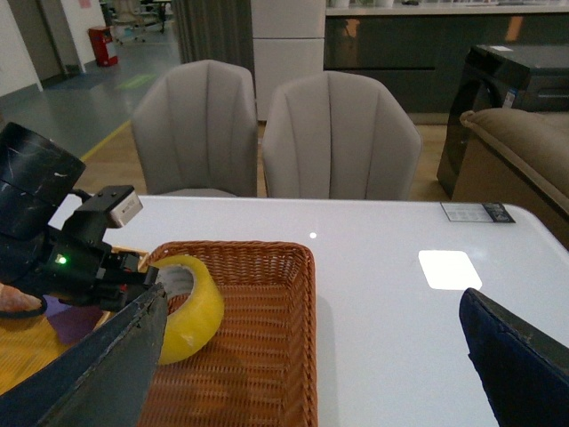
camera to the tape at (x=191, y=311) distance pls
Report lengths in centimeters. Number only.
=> 36.7
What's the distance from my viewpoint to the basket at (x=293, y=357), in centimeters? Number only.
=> 42.4
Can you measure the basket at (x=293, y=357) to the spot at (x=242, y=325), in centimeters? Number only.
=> 9.3
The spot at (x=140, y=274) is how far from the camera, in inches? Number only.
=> 13.1
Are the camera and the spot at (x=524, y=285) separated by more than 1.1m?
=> No
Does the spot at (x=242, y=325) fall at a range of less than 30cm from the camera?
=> No
